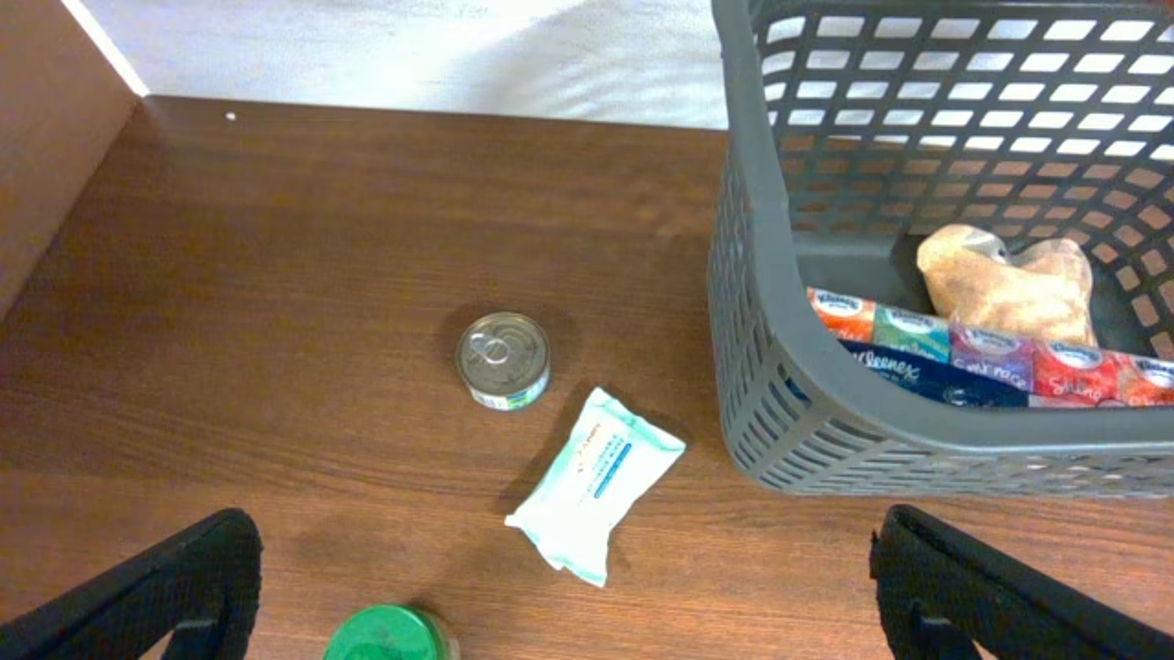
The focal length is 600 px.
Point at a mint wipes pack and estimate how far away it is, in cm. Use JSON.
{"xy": [617, 455], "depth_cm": 44.9}
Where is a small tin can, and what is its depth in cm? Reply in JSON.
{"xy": [503, 351], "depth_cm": 48.5}
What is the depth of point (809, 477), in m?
0.377
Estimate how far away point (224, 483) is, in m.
0.463
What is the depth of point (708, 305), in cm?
53.5
